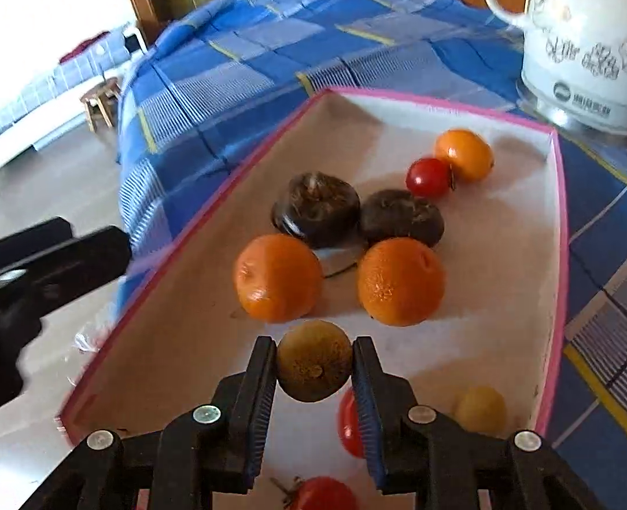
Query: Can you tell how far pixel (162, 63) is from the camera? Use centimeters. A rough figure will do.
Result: about 52 centimeters
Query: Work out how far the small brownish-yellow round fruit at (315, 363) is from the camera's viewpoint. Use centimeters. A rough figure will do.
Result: about 11 centimeters
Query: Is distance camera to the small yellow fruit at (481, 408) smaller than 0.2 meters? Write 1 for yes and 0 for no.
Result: 1
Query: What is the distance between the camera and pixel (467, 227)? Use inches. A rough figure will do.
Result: about 8 inches
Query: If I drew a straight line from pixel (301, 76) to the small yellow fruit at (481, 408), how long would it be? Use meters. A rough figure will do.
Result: about 0.31 meters
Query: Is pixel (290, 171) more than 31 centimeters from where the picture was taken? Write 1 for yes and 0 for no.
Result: 0
